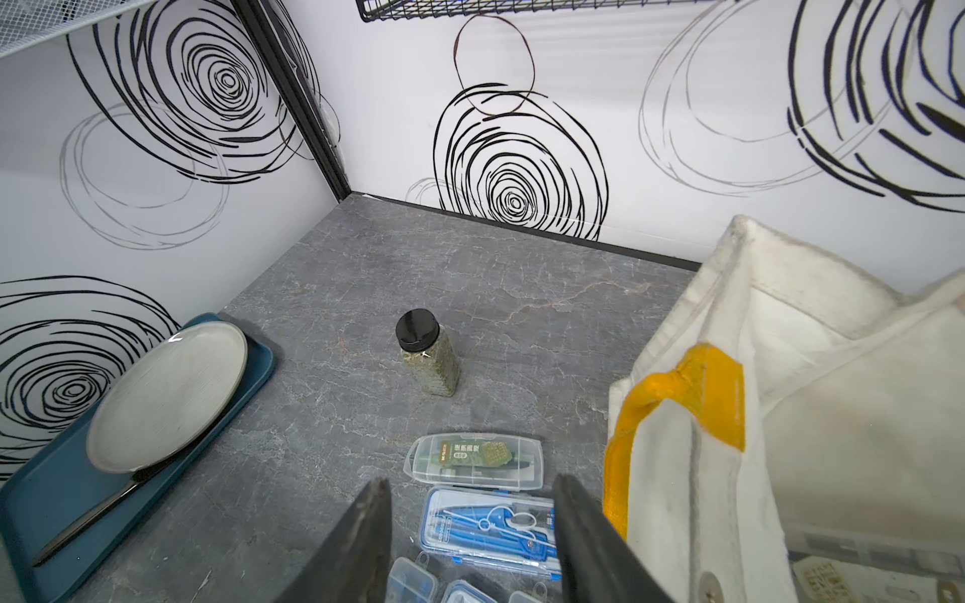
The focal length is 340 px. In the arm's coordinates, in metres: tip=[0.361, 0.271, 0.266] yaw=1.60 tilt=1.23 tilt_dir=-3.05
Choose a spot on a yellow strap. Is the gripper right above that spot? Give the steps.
Yellow strap: pixel (705, 382)
Where the gripper would land: (527, 594)
Gap right in the image ≈ 0.096 m
Gap up in the image ≈ 0.050 m
Image right, in the arm's axes = (cos(yaw), sin(yaw)) = (cos(1.60), sin(1.60)) = (-0.029, 1.000)
Image up, in the arm's axes = (-sin(yaw), cos(yaw)) = (-1.000, -0.029)
Move = gap right · image right + gap up · image up = 0.096 · (-0.029, 1.000) + 0.050 · (-1.000, -0.029) = (-0.053, 0.095) m
Target = tip + move = (0.361, 0.271) + (-0.053, 0.095) = (0.308, 0.366) m
Distance to move = √((-0.053)² + 0.095²) = 0.109 m
Lined up (within 0.02 m)? 0.109 ≥ 0.02, so no
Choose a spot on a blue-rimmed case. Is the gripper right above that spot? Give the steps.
Blue-rimmed case: pixel (487, 528)
Where the gripper would land: (527, 594)
Gap right in the image ≈ -0.030 m
Gap up in the image ≈ 0.041 m
Image right, in the arm's axes = (cos(yaw), sin(yaw)) = (cos(1.60), sin(1.60)) = (-0.029, 1.000)
Image up, in the arm's axes = (-sin(yaw), cos(yaw)) = (-1.000, -0.029)
Move = gap right · image right + gap up · image up = -0.030 · (-0.029, 1.000) + 0.041 · (-1.000, -0.029) = (-0.040, -0.031) m
Target = tip + move = (0.361, 0.271) + (-0.040, -0.031) = (0.321, 0.240) m
Distance to move = √((-0.040)² + (-0.031)²) = 0.051 m
Lined up (within 0.02 m)? 0.051 ≥ 0.02, so no
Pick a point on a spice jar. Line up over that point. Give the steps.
Spice jar: pixel (430, 359)
Where the gripper would land: (527, 594)
Gap right in the image ≈ -0.075 m
Gap up in the image ≈ 0.165 m
Image right, in the arm's axes = (cos(yaw), sin(yaw)) = (cos(1.60), sin(1.60)) = (-0.029, 1.000)
Image up, in the arm's axes = (-sin(yaw), cos(yaw)) = (-1.000, -0.029)
Move = gap right · image right + gap up · image up = -0.075 · (-0.029, 1.000) + 0.165 · (-1.000, -0.029) = (-0.163, -0.080) m
Target = tip + move = (0.361, 0.271) + (-0.163, -0.080) = (0.198, 0.191) m
Distance to move = √((-0.163)² + (-0.080)²) = 0.182 m
Lined up to begin with (within 0.02 m)? 0.182 ≥ 0.02, so no
